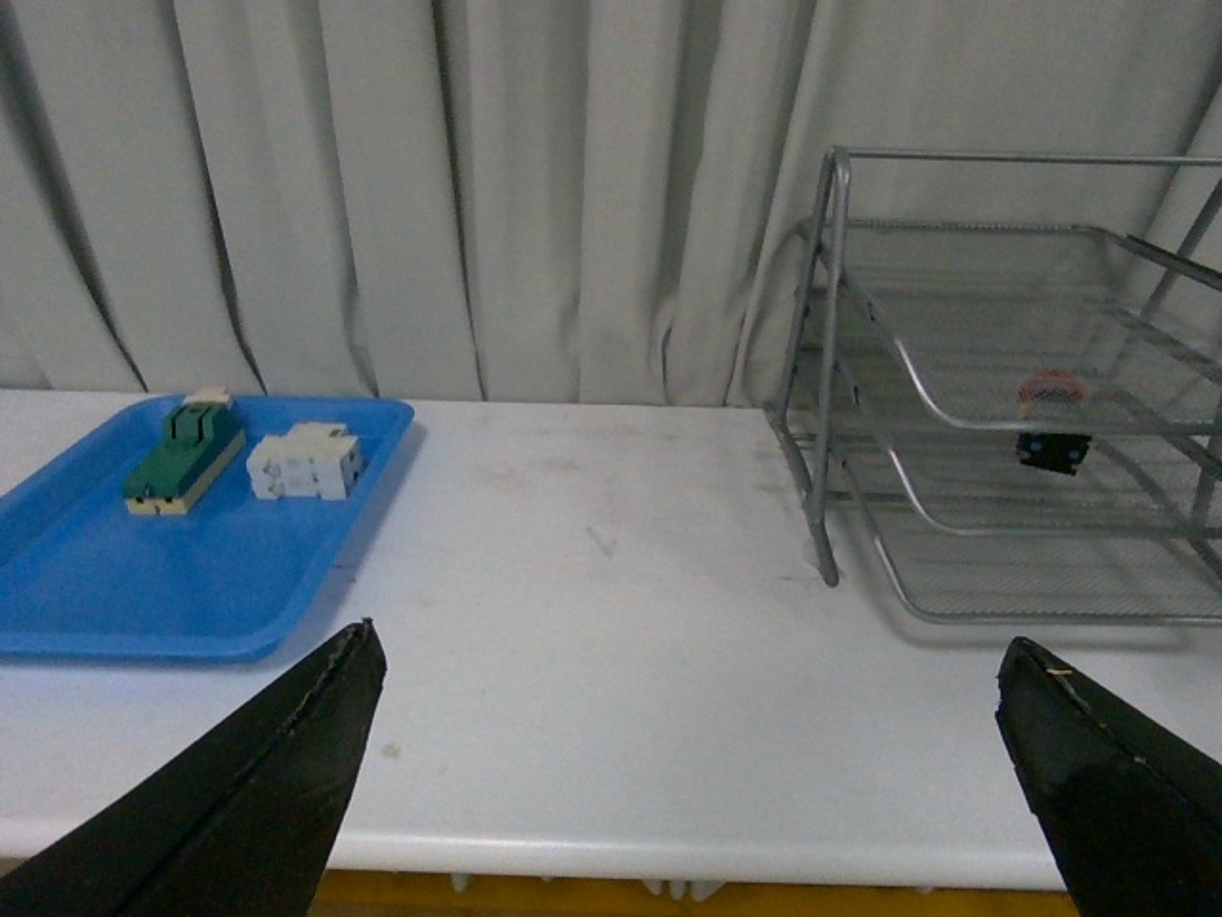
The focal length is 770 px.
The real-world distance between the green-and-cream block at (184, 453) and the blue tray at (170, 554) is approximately 100 millimetres.
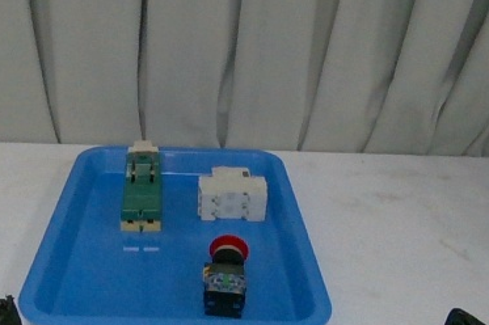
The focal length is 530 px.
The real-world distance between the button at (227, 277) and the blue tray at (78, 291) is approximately 141 millimetres.
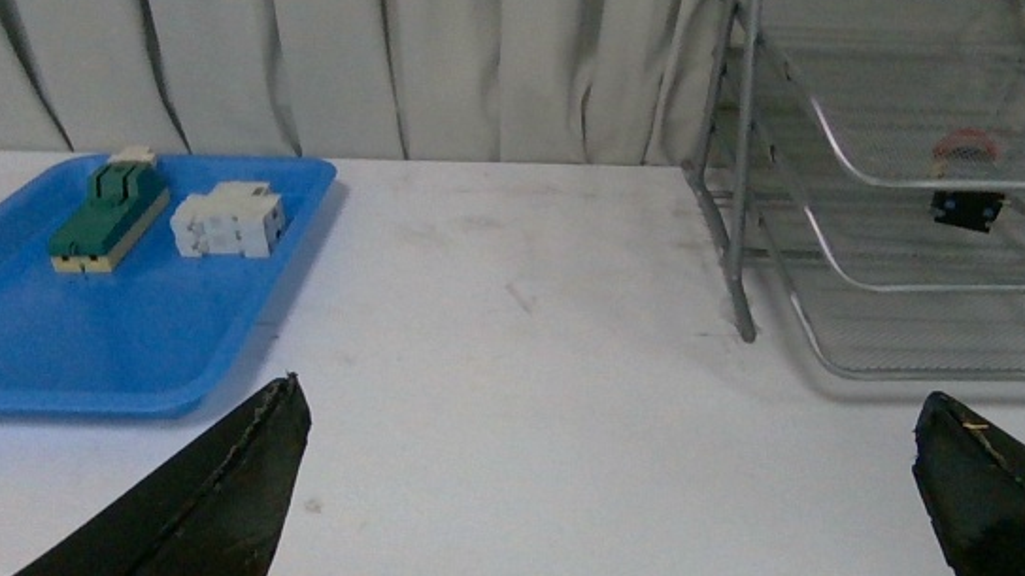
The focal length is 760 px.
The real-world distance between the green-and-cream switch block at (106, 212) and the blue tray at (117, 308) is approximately 102 millimetres.
